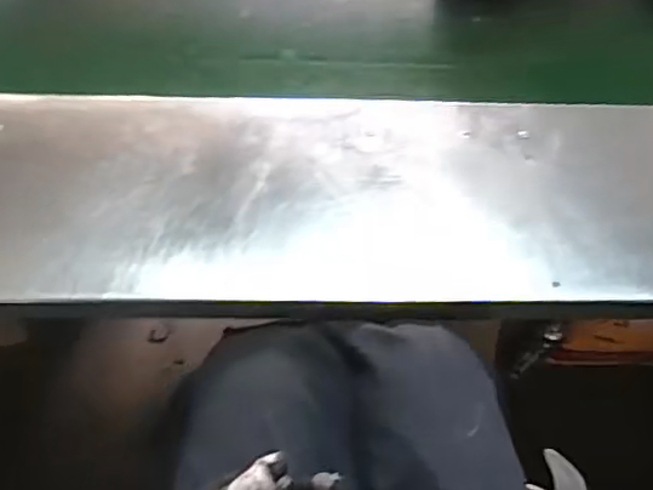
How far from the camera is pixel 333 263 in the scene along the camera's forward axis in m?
0.613

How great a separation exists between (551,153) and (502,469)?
1.039 ft

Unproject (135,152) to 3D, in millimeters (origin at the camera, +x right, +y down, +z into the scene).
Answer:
(-184, -91, 658)

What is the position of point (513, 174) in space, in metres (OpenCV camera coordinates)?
(0.184, -0.072, 0.673)

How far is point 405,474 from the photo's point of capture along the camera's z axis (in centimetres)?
54.4

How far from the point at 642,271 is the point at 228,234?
1.263ft

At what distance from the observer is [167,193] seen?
0.643 m

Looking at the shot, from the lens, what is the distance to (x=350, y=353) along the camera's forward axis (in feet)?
1.963

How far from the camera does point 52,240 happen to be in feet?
2.015

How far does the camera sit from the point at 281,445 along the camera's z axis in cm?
57.4

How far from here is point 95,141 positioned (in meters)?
0.662

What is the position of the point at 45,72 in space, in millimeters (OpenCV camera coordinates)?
(-527, -328, 1277)

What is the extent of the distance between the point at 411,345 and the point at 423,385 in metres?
0.034

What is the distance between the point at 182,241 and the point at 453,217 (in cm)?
25.0

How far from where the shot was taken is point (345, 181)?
2.154ft

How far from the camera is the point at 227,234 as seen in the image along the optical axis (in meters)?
0.629
